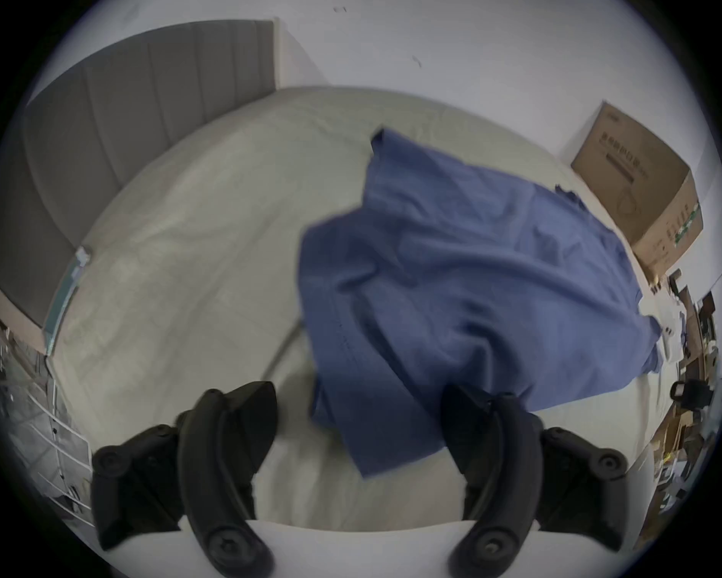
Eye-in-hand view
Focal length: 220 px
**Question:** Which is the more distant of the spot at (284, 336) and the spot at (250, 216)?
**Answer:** the spot at (250, 216)

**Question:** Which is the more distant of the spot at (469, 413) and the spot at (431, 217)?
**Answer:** the spot at (431, 217)

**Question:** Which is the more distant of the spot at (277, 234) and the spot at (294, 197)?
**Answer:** the spot at (294, 197)

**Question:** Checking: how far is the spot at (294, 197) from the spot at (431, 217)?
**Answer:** 5 in

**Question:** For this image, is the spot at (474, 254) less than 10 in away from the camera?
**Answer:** yes

